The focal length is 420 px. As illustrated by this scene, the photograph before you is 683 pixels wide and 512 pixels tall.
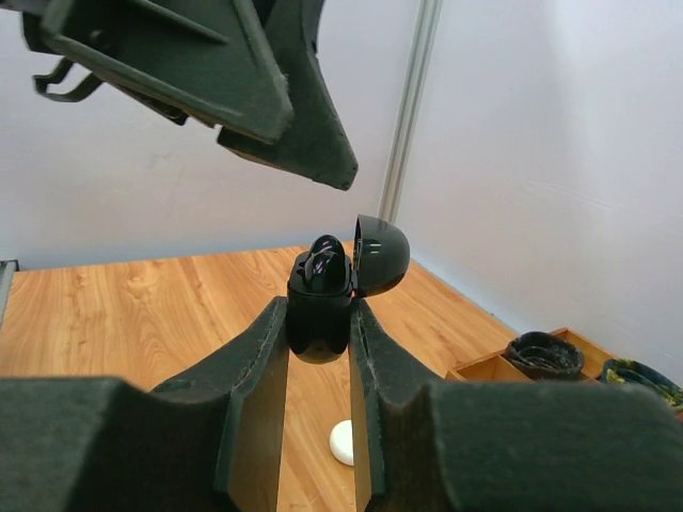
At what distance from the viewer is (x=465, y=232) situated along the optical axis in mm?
811

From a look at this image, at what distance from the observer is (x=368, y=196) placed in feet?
3.16

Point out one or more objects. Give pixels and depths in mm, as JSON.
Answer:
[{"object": "black charging case", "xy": [320, 309], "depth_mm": 123}]

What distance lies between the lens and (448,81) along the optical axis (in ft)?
2.66

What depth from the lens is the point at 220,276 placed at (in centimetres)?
72.4

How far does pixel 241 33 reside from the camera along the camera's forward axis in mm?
129

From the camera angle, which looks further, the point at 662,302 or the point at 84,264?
the point at 84,264

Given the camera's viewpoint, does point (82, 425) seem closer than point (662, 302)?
Yes

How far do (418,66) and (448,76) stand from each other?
81 millimetres

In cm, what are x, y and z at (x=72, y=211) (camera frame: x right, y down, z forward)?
(-43.7, -6.8, 67.4)

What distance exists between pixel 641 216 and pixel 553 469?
2.145ft

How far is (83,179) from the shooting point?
664 millimetres

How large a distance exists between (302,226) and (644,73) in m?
0.63

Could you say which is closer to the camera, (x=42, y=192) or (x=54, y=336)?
(x=54, y=336)

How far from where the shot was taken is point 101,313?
58.0 cm

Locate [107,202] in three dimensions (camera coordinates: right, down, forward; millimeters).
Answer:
(-389, -86, 694)

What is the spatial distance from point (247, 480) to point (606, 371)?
0.58m

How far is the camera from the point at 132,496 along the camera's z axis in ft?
0.13
